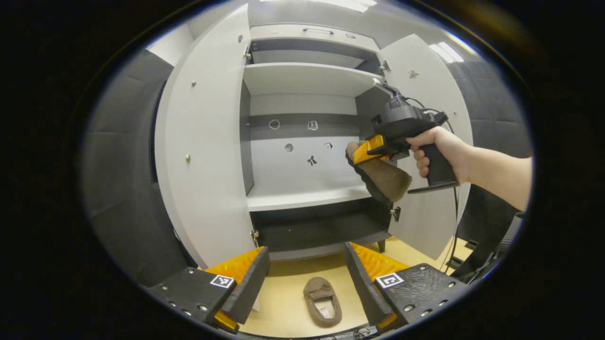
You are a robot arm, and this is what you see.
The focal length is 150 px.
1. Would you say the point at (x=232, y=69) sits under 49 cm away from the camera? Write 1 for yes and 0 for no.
1
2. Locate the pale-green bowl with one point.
I can't answer that: there isn't a pale-green bowl in the photo.
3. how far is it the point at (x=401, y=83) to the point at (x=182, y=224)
Close to 62.7 cm.
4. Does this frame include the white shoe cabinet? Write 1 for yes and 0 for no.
1
